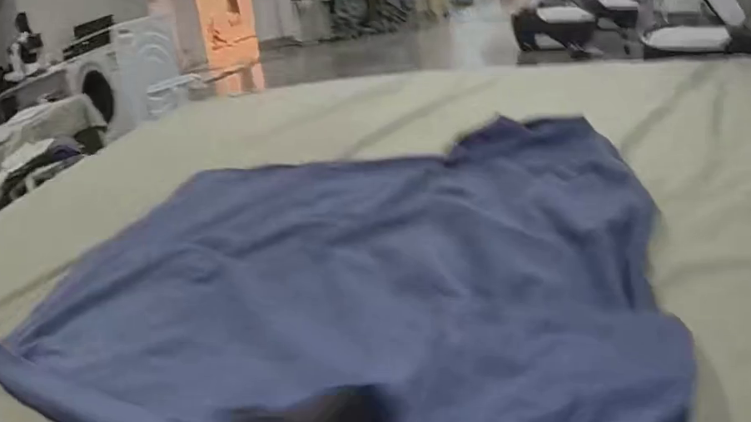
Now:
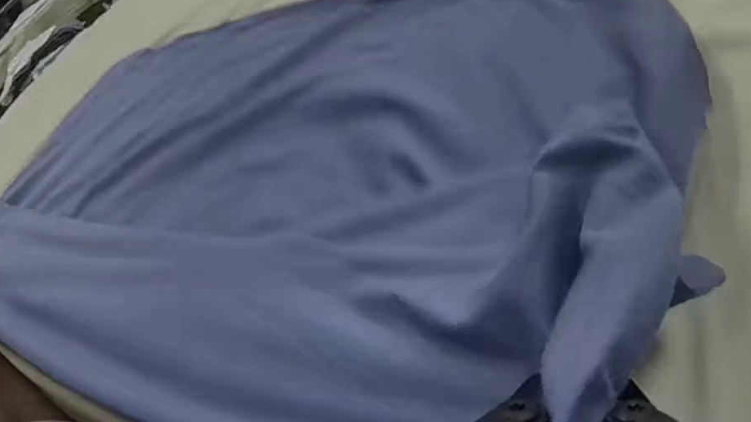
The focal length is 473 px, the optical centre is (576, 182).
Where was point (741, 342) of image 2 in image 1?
out of view
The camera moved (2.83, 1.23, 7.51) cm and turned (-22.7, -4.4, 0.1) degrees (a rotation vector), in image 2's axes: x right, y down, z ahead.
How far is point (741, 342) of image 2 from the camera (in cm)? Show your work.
Same point in image 1: out of view, so can't triangulate
Depth by eye ≈ 15.1 cm
